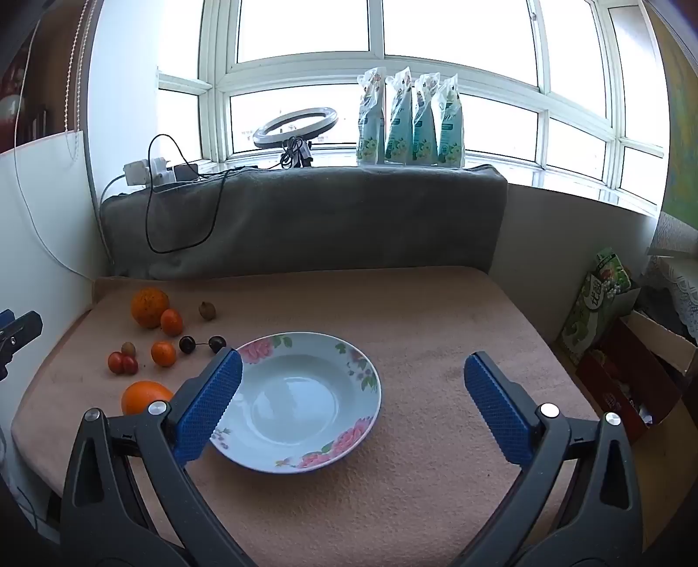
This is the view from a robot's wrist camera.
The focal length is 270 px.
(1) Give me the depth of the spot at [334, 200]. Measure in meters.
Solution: 0.407 meters
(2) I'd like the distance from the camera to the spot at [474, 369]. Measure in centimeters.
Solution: 9.5 centimeters
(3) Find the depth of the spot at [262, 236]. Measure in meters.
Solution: 0.415 meters
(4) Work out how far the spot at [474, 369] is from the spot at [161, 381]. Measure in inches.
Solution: 13.9 inches
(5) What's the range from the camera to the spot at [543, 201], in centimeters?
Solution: 42.1 centimeters
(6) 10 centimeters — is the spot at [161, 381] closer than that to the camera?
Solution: no
